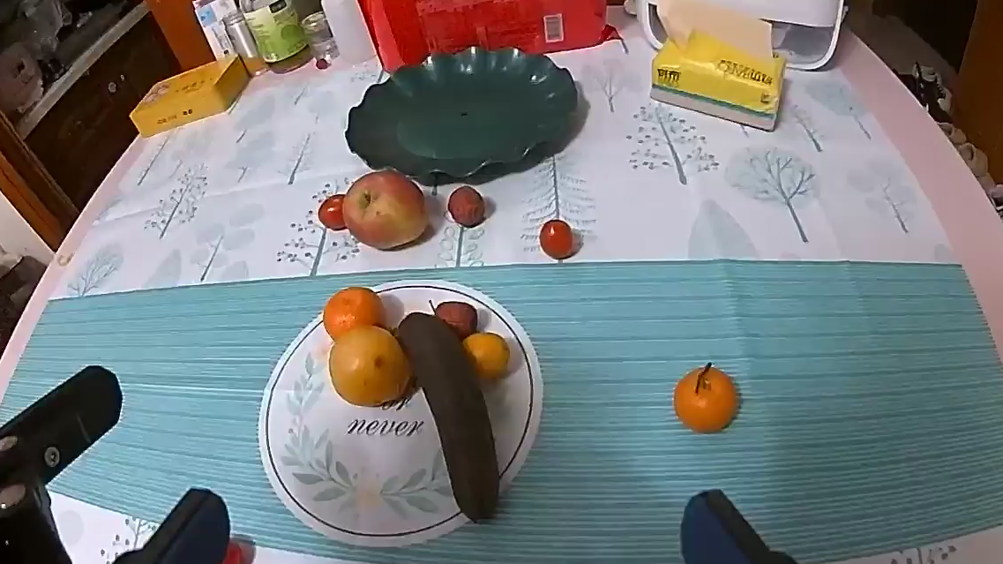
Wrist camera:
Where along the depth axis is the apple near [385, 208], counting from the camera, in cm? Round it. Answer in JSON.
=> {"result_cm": 41}
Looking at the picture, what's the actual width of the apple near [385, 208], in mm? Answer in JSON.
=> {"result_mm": 70}
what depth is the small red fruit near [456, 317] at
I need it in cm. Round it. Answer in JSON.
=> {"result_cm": 37}
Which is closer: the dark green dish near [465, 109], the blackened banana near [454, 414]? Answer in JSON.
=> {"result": "blackened banana"}
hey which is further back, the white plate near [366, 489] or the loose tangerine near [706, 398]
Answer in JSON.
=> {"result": "white plate"}
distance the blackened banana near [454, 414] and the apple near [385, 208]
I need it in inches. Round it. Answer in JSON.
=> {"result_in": 7}
